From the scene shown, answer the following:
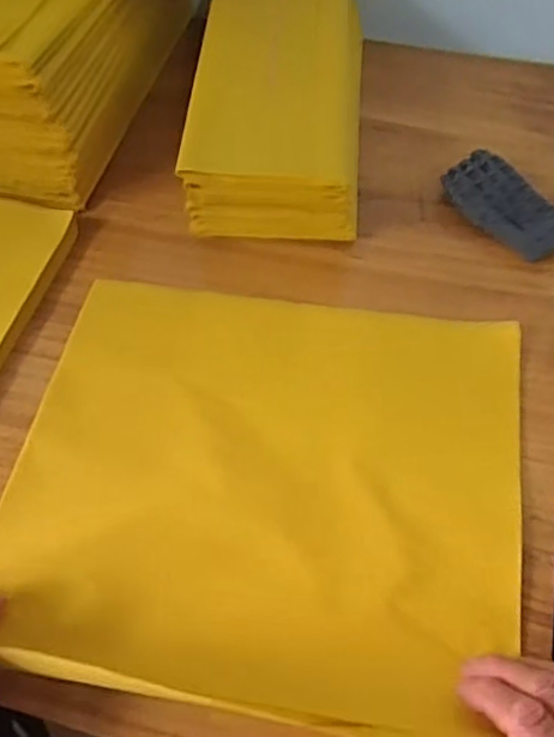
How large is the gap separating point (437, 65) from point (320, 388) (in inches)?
16.16

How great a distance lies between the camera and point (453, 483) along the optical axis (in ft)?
1.393

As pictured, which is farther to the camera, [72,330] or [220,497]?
[72,330]

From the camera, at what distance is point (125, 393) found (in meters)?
0.472

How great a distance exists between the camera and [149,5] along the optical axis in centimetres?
63.1

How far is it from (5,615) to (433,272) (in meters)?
0.377

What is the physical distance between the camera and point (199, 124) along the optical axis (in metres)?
0.522

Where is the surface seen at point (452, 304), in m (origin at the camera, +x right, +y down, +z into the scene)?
(0.132, -0.048, 0.513)

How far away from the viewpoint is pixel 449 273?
1.735 feet

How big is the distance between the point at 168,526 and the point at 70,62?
0.355 metres

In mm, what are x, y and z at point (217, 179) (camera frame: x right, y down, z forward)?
(-43, -138, 497)

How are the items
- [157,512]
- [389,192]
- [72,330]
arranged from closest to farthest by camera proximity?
1. [157,512]
2. [72,330]
3. [389,192]

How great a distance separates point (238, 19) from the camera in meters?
0.587

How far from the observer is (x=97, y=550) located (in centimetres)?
41.5

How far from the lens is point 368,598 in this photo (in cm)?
39.3

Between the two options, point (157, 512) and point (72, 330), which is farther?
point (72, 330)

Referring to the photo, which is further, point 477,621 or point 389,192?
point 389,192

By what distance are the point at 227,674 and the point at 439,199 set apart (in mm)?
405

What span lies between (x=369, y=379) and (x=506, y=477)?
4.22 inches

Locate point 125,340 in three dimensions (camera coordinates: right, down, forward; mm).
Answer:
(-109, -20, 494)

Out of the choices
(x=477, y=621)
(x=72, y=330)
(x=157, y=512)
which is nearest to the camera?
(x=477, y=621)

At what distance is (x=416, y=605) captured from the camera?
390 millimetres

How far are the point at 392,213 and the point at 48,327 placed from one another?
0.289 m
